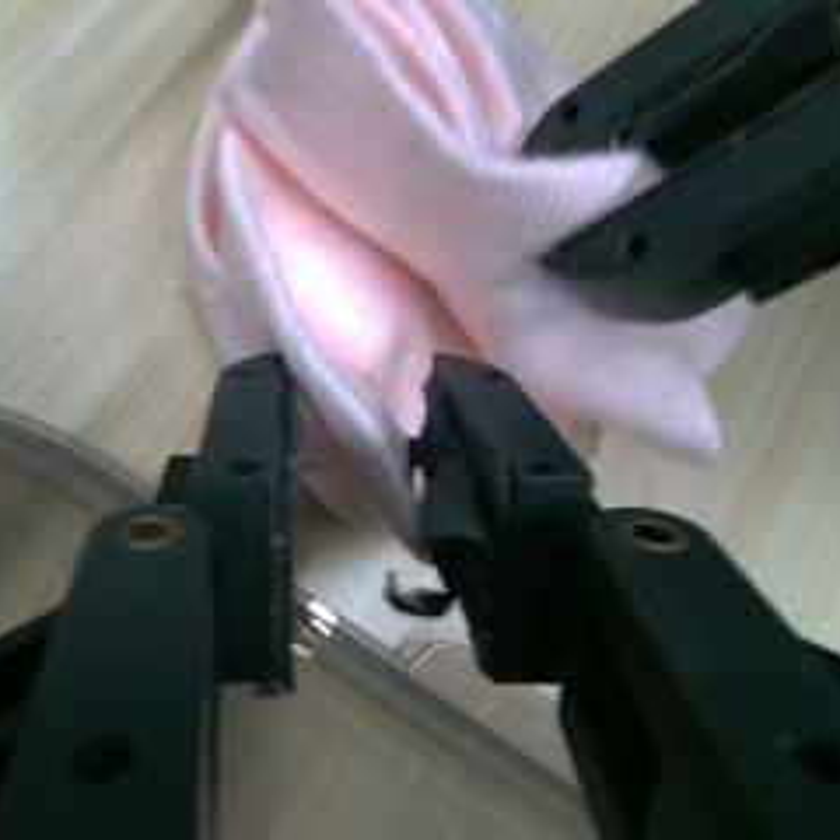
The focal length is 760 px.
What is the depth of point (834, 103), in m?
0.077
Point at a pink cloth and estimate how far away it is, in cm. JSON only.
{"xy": [376, 218], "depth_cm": 9.6}
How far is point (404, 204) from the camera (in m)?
0.094
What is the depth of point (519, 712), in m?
0.131
